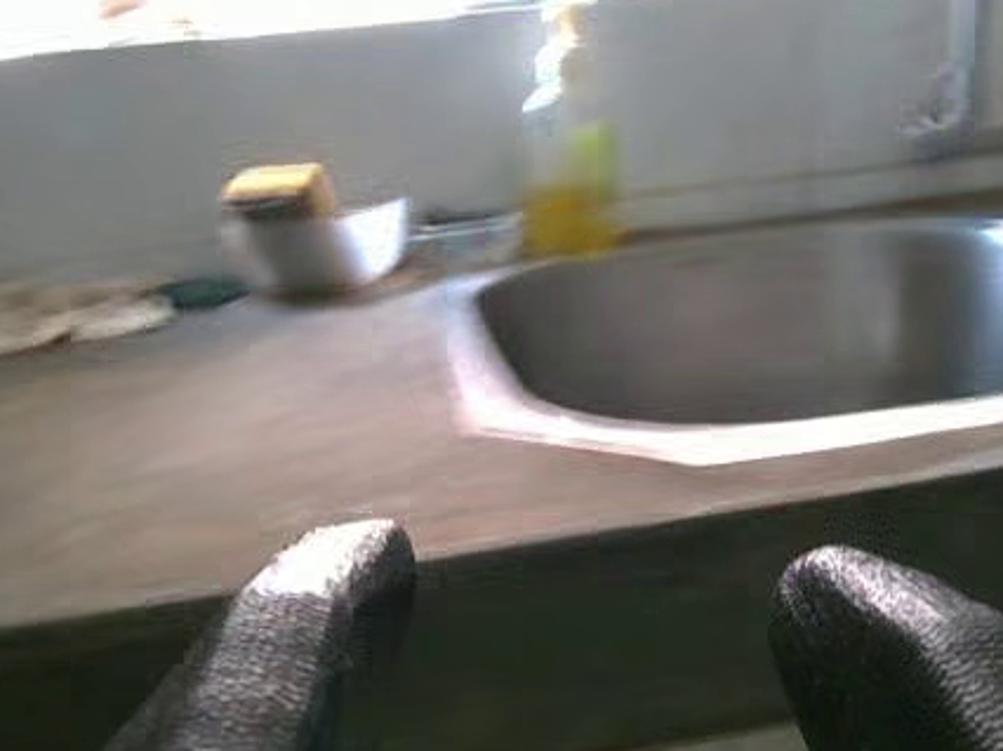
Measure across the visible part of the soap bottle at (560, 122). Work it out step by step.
Real span ≈ 6.5 cm
Endpoints: (523, 122), (608, 122)
Apparent span = 608 - 523 = 85 px
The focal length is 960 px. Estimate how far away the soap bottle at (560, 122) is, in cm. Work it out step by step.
Distance from the camera = focal length · real span / apparent span = 960 · 6.5 / 85 = 73.4 cm
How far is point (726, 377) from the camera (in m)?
0.800
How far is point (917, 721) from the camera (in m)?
0.073
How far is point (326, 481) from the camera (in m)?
0.343
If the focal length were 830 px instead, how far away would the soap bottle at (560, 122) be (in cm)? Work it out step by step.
Distance from the camera = focal length · real span / apparent span = 830 · 6.5 / 85 = 63.5 cm
